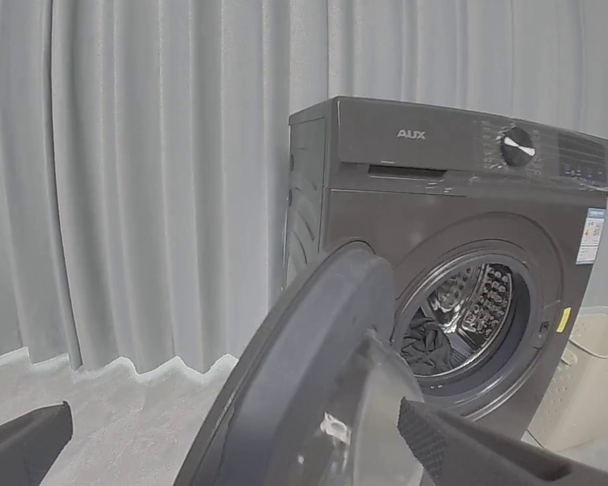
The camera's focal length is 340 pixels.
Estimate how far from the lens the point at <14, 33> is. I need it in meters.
0.647 meters

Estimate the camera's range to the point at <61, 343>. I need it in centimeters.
97.8 centimeters

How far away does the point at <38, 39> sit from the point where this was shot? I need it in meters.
0.673 meters

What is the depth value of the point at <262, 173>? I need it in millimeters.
959 millimeters

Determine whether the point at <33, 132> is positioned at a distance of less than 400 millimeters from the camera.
no

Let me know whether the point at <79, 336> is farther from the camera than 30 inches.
yes

